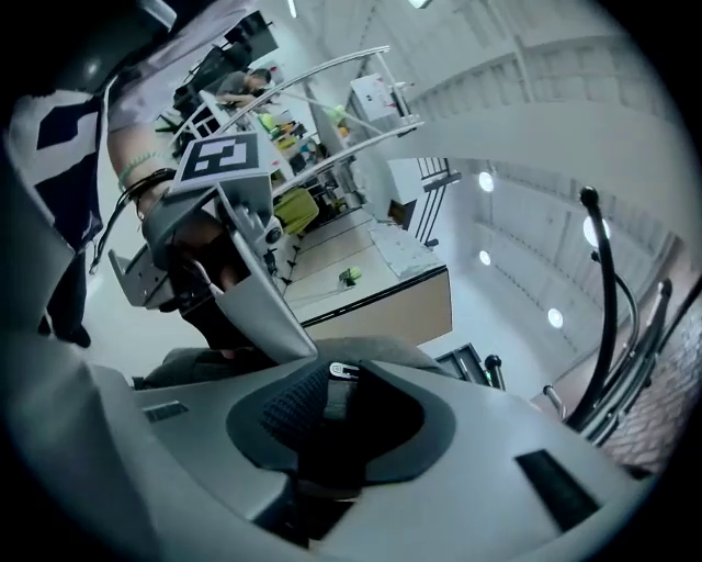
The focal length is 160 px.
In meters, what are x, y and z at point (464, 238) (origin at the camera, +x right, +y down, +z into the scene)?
(3.869, -1.313, 4.736)

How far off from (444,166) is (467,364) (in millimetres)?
4927

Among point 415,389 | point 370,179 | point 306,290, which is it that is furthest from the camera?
point 370,179

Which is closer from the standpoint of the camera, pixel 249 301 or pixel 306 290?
pixel 249 301

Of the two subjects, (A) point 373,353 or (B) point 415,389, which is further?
(A) point 373,353

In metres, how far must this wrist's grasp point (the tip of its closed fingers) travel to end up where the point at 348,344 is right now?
0.023

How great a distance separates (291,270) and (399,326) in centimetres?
191.8

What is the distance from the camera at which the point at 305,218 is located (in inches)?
104.87

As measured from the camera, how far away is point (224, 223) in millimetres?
81

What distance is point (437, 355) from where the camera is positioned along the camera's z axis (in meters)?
4.035

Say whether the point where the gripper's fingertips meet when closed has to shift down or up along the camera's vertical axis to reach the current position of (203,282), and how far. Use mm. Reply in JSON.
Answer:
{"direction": "up", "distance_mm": 50}

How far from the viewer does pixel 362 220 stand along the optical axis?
2.927 metres

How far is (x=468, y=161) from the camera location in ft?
11.289

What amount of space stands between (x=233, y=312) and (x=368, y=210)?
3.551 m

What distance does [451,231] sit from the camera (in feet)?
15.083

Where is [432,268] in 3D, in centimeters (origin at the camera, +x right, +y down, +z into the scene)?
(67.4, -8.0, 122.4)

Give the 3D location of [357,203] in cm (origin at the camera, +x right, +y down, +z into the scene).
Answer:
(23.7, -186.4, 391.0)

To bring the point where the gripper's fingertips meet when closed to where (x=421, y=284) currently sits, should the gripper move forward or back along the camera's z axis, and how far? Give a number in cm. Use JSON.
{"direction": "forward", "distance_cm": 113.8}

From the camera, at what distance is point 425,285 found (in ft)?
4.110

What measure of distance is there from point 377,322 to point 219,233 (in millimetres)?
1433

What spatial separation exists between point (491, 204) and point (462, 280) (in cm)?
266.1

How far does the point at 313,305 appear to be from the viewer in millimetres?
1615

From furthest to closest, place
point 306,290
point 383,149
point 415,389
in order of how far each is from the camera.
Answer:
point 383,149 > point 306,290 > point 415,389

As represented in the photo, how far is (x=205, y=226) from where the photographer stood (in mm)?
78

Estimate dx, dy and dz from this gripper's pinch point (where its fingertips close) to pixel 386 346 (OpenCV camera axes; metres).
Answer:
(0.039, 0.003, 0.021)

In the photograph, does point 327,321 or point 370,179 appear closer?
point 327,321

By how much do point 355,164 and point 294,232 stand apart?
229.0 cm
